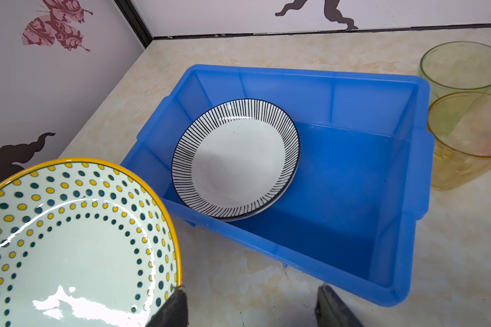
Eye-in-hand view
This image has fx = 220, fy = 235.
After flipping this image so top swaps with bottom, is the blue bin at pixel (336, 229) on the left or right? Right
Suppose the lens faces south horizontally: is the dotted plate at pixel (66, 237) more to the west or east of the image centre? East
